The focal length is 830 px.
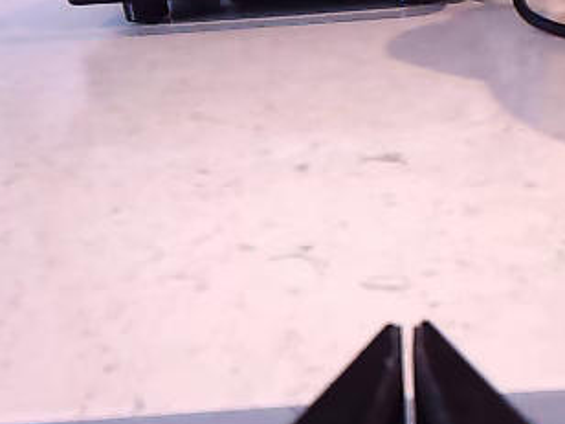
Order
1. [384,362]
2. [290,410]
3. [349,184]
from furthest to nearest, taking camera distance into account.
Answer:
[349,184], [290,410], [384,362]

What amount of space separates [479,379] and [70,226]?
181 mm

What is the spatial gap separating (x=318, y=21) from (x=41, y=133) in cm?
20.5

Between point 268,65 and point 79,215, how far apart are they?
17.3 cm

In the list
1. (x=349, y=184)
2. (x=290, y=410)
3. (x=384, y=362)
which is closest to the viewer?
(x=384, y=362)

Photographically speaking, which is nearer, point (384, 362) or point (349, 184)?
point (384, 362)

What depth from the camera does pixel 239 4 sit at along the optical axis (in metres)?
0.592

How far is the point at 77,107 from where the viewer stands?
0.390m

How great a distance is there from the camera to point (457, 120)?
0.306 metres

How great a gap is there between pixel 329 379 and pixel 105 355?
0.053 meters

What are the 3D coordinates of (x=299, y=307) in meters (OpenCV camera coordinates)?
(0.004, 0.023, 0.199)

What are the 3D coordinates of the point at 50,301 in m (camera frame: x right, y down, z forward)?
(-0.058, 0.023, 0.222)

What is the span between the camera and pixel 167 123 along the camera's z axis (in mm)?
348

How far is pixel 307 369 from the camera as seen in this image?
0.176 m

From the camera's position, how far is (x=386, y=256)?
0.707 ft

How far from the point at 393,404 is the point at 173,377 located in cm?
8.1

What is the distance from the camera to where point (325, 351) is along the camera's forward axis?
181 millimetres

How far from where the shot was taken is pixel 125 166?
12.16 inches

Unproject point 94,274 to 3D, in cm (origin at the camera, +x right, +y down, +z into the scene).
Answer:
(-5.0, 1.6, 23.1)

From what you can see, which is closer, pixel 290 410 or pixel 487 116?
pixel 290 410

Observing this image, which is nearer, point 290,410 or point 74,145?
point 290,410

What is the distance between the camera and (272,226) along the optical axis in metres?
0.243

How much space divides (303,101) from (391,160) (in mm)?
85
